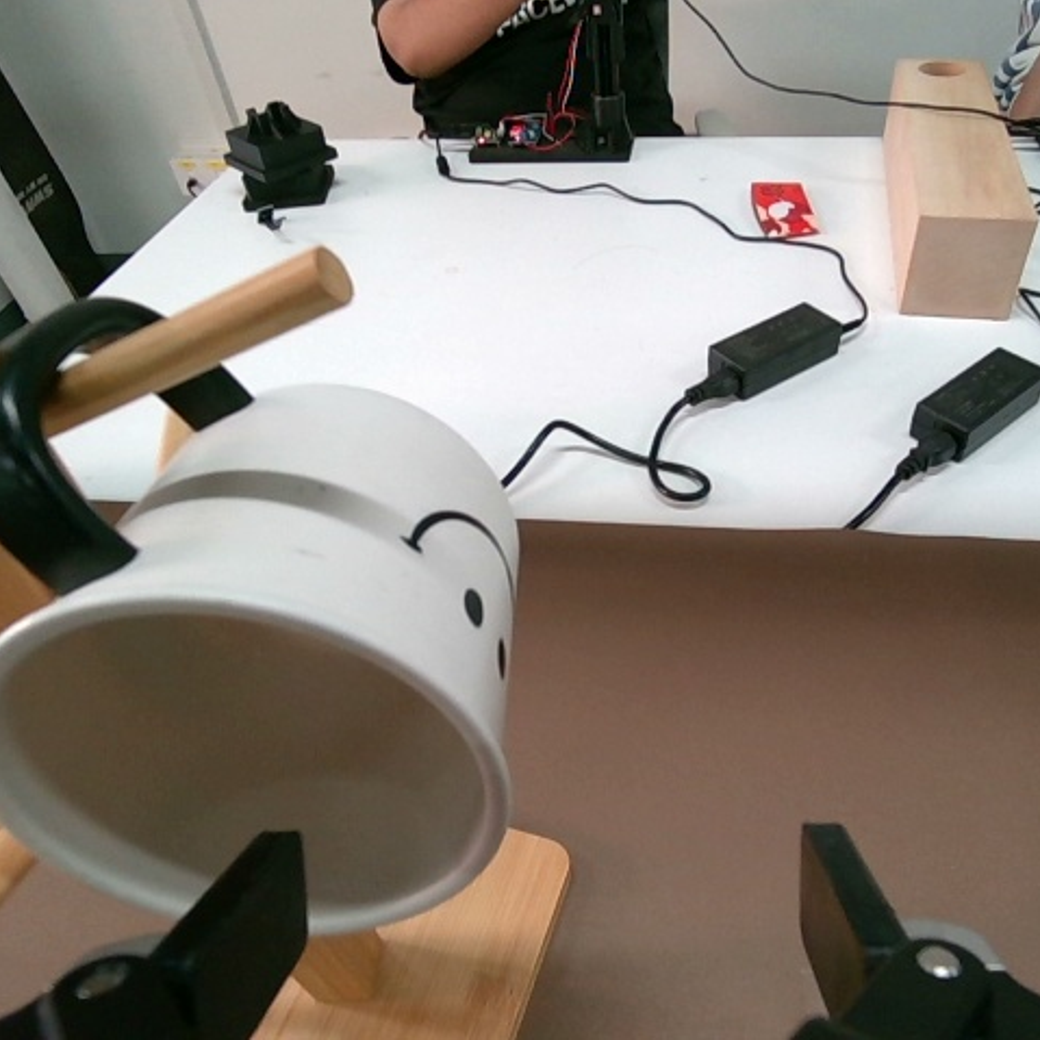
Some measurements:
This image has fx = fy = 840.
Question: Does the cup at <259, 650> stretch wider than 20 cm?
Answer: nope

Question: Need depth of the cup at <259, 650> from the camera. (Unit: cm) Number only.
Answer: 19.0

